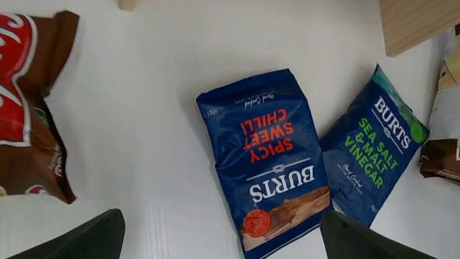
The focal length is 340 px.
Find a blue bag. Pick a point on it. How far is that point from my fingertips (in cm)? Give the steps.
Where the fingertips would meet: pixel (224, 220), depth ~ 14.9 cm
Blue bag: pixel (257, 118), depth ~ 36.0 cm
Ahead = object depth - fingertip depth = 36.0 - 14.9 = 21.1 cm
Right of the fingertips ~ 3.2 cm
Down from the fingertips ~ -8.0 cm
Total distance = sqrt(ahead**2 + right**2 + down**2) = sqrt(21.1**2 + 3.2**2 + (-8.0)**2) = 22.8 cm
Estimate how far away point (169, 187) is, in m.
0.347
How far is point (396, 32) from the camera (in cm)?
49.1
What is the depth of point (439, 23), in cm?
43.5
